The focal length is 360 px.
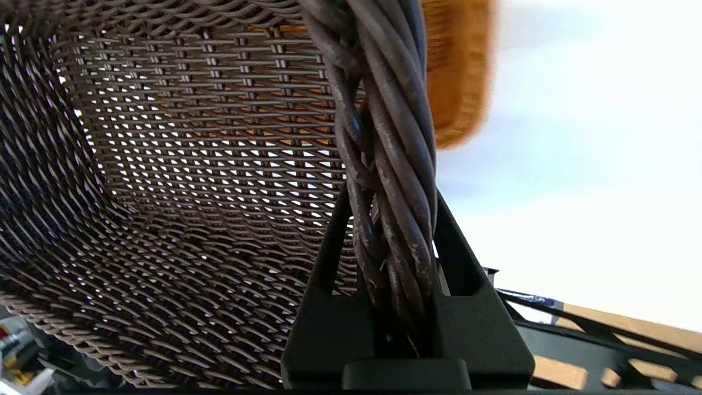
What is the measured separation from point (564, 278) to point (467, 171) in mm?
155

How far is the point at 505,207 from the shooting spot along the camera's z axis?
36.5 centimetres

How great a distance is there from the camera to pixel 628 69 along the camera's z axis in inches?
10.70

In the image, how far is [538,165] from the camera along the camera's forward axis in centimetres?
33.2

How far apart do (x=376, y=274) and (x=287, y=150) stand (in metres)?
0.164

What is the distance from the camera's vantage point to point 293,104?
22.7 centimetres

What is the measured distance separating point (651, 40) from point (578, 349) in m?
0.307

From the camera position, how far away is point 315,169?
243 mm

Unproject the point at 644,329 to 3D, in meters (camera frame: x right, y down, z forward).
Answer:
(0.289, 0.128, 0.348)

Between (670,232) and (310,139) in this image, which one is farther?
(670,232)

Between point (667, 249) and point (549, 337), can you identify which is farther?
point (549, 337)

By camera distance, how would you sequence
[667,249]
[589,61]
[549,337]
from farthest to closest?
[549,337] → [667,249] → [589,61]

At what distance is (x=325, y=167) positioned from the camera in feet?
0.790

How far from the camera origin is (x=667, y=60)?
26.1 cm

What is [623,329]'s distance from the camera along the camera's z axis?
356mm

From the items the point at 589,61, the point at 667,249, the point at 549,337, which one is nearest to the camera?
the point at 589,61

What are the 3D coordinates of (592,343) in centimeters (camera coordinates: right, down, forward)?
(25.6, 15.2, 37.4)

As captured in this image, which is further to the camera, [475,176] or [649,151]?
[475,176]

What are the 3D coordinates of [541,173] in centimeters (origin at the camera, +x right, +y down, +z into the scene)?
(18.1, -2.6, 33.5)

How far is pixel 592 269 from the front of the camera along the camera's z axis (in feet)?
1.174

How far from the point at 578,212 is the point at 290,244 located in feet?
0.898

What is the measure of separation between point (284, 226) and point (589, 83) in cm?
27.1

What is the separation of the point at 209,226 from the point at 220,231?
0.011 meters
